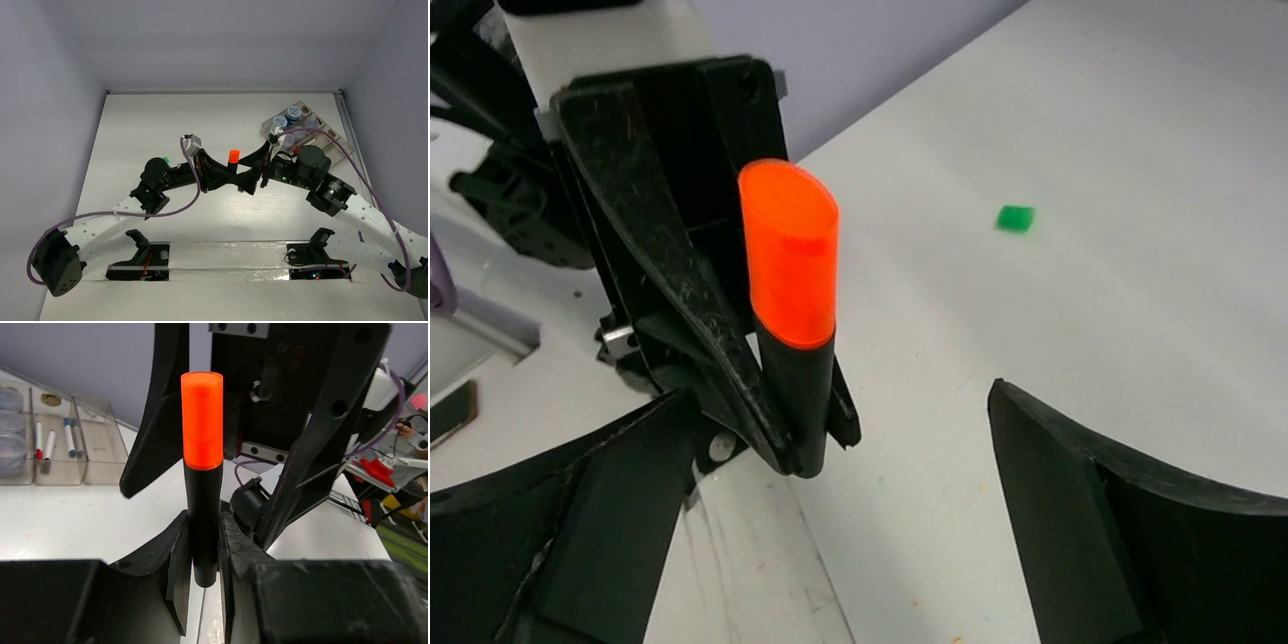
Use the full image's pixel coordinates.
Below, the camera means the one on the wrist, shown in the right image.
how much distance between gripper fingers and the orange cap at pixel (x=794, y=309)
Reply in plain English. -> The distance separating the orange cap at pixel (x=794, y=309) from the fingertips is 39 millimetres.
